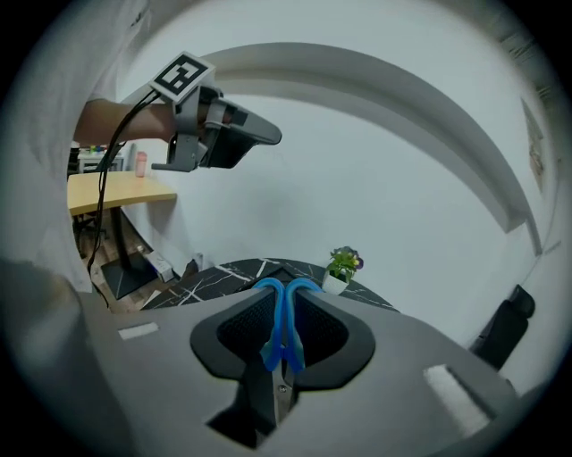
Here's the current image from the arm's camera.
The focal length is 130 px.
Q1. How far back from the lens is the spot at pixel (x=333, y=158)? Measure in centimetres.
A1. It's 45.2 centimetres away.

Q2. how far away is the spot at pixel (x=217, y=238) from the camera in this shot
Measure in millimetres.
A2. The spot at pixel (x=217, y=238) sits about 689 millimetres away.

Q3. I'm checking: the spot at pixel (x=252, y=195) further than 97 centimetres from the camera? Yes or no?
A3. No

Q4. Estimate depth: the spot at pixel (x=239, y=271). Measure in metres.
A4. Depth: 0.386 metres.

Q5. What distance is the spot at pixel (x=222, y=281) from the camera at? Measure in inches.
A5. About 12.6 inches.

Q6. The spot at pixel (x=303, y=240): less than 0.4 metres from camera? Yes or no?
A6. No

